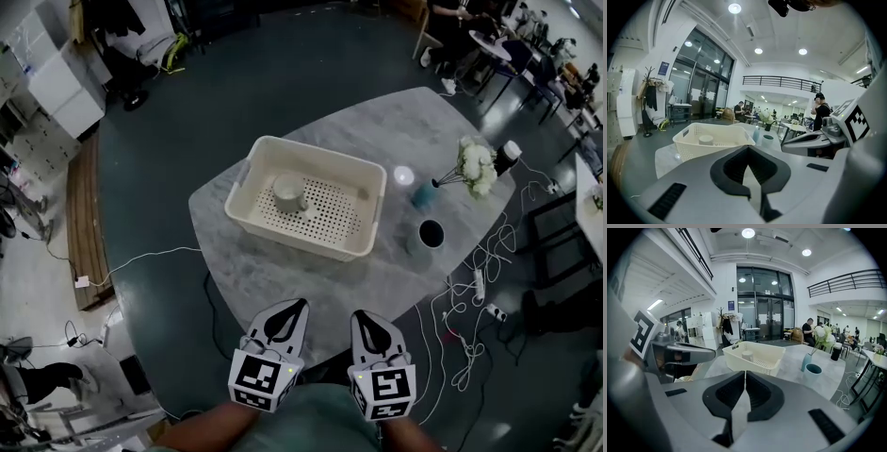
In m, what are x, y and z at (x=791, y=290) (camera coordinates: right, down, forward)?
(2.792, -3.049, 3.169)

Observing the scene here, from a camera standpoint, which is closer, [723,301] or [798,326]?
[723,301]

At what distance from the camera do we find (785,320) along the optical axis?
11.692ft

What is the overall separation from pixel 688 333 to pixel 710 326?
119.6 cm

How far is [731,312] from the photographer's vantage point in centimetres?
289.4

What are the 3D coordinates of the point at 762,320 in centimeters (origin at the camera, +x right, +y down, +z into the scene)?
(84.3, -98.8, 342.1)

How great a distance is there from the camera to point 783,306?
3.301 m

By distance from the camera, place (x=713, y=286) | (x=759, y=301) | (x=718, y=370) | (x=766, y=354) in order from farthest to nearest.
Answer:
(x=759, y=301) > (x=713, y=286) > (x=766, y=354) > (x=718, y=370)

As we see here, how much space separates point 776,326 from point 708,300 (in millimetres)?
3773

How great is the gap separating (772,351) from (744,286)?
382.8 centimetres

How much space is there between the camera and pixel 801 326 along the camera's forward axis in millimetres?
3302

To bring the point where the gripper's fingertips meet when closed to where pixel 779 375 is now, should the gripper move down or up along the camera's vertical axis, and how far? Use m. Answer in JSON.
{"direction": "down", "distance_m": 0.165}

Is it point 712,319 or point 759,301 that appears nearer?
point 712,319

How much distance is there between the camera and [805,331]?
180.3 centimetres

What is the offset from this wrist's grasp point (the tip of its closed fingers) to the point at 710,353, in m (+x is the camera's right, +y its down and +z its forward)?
(-0.077, -0.021, 0.032)

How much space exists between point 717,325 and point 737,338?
1.140 m

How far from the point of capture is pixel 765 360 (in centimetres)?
49.7

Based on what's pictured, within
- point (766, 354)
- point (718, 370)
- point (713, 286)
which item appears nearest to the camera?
point (718, 370)

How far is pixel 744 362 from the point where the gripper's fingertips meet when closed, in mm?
194

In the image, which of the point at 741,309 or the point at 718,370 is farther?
the point at 741,309

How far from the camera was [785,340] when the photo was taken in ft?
11.394

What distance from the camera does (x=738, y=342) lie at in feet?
9.769

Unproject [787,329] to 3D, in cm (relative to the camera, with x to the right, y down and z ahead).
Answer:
(248.2, -59.9, 369.8)

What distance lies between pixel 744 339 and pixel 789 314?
320.4 cm

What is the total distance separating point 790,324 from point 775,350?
422.2 cm

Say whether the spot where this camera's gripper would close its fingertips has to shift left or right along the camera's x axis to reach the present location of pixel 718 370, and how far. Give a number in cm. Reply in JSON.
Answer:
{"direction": "left", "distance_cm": 19.3}

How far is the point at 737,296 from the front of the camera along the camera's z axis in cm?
279.7
